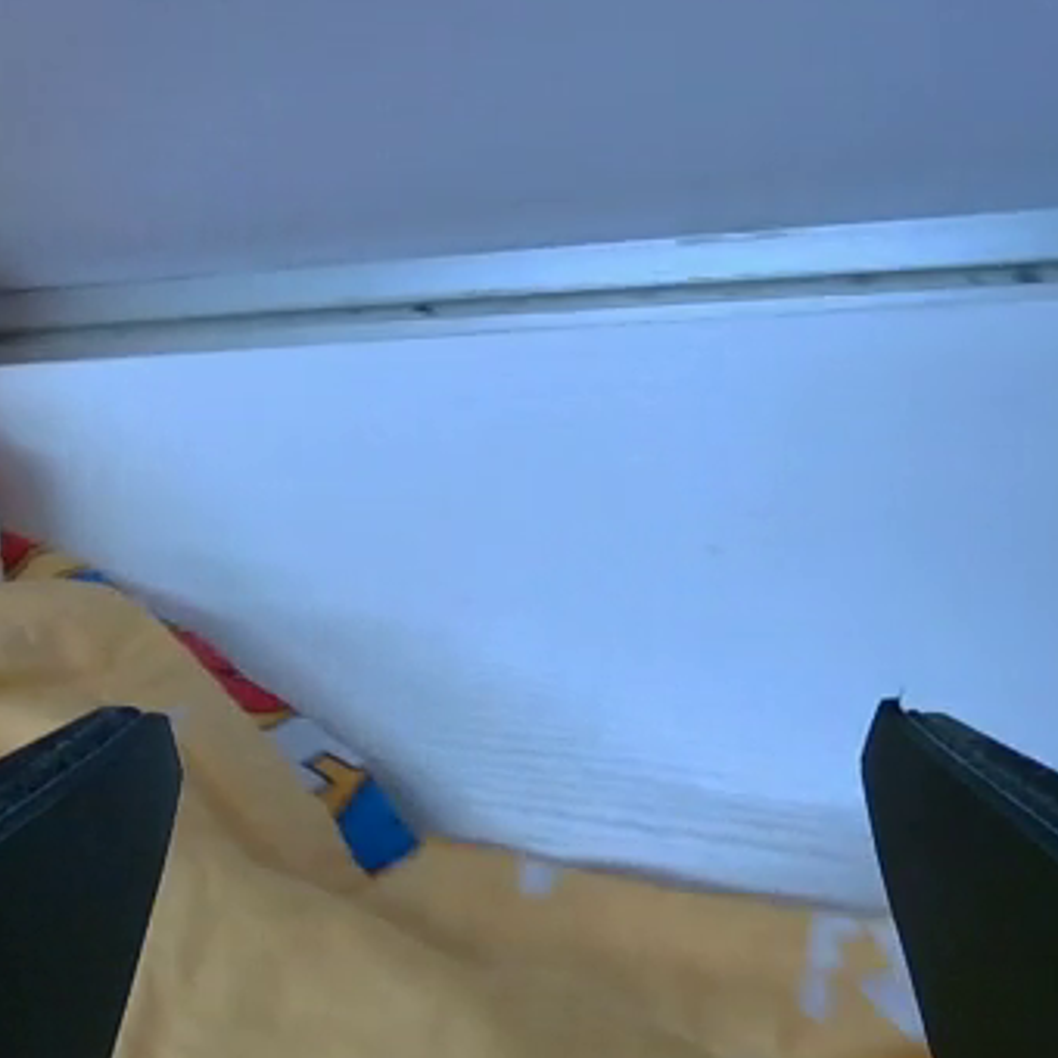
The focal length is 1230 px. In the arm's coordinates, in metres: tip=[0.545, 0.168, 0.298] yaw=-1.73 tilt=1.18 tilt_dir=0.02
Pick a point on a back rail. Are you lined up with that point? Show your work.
Back rail: at (776, 259)
Spot straight below the gripper: (846, 836)
Error right in the image ≈ -0.012 m
Error up in the image ≈ 0.213 m
Image right, in the arm's axes = (cos(yaw), sin(yaw)) = (cos(-1.73), sin(-1.73)) = (-0.159, -0.987)
Image up, in the arm's axes = (-sin(yaw), cos(yaw)) = (0.987, -0.159)
Move = error right × image right + error up × image up = -0.012 × (-0.159, -0.987) + 0.213 × (0.987, -0.159) = (0.212, -0.022) m
New position = tip + move = (0.545, 0.168) + (0.212, -0.022) = (0.757, 0.146) m
Distance to move = √(0.212² + (-0.022)²) = 0.213 m
Lined up (within 0.02 m)? 0.213 ≥ 0.02, so no
